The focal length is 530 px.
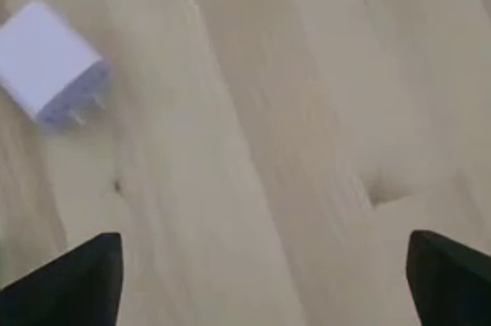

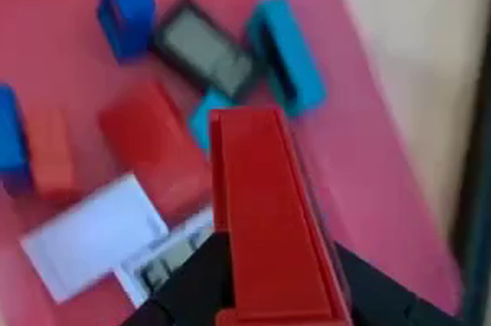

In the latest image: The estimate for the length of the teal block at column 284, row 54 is 63 mm.
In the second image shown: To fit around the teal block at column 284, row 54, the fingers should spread 25 mm.
